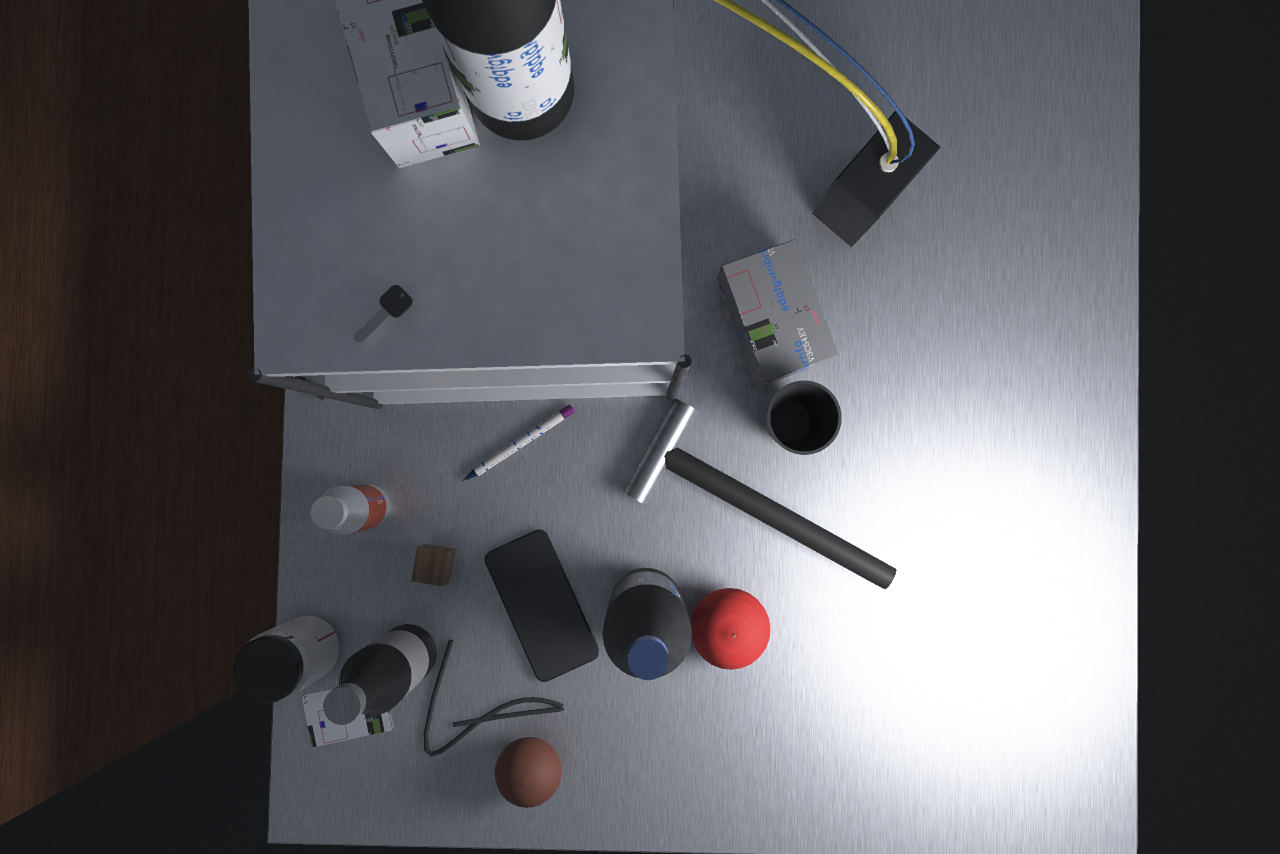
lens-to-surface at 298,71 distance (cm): 72
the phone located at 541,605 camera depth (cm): 104
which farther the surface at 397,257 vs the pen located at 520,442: pen located at 520,442
